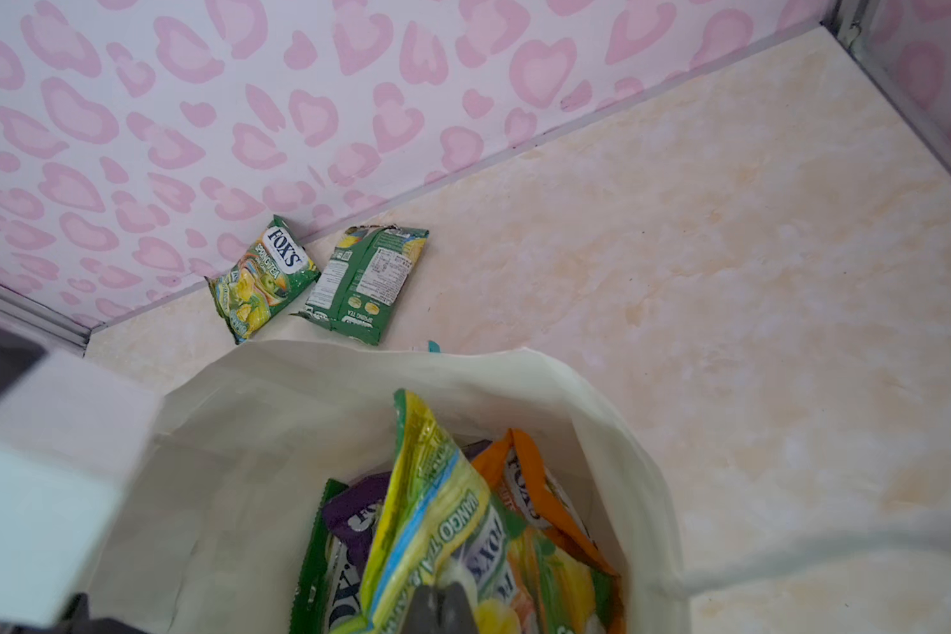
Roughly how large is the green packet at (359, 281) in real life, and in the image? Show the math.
Physical size ≈ 13.5 cm
Edge pixels: (336, 331), (385, 226)
Size in the image = √((385 − 336)² + (331 − 226)²) = 116 px
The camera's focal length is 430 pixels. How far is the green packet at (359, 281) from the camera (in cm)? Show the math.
Distance = focal length × physical size ÷ size in the image = 430 × 13.5 ÷ 116 = 50.0 cm
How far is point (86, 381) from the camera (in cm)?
7.2
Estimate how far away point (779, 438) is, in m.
0.306
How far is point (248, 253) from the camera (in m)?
0.613
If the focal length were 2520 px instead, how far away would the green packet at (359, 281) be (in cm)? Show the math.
Distance = focal length × physical size ÷ size in the image = 2520 × 13.5 ÷ 116 = 293.3 cm
